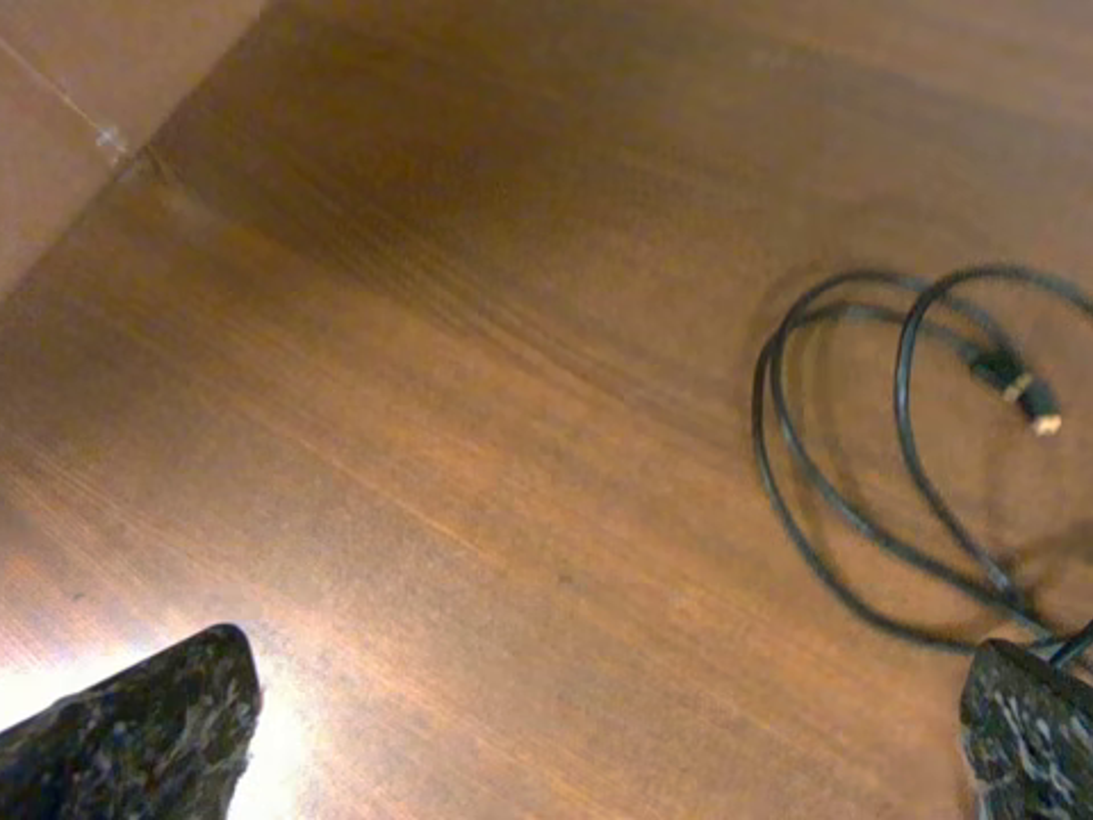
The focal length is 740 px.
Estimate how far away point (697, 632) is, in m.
0.352
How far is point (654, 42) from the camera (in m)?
0.495
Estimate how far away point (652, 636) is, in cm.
35.4
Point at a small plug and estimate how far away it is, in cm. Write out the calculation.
Location: (996, 365)
Opposite edges: (982, 354), (1059, 425)
Apparent size = √((1059 − 982)² + (425 − 354)²) = 105 px
Real size ≈ 5.0 cm
Depth = focal length × real size ÷ apparent size = 740 × 5.0 ÷ 105 = 35.2 cm
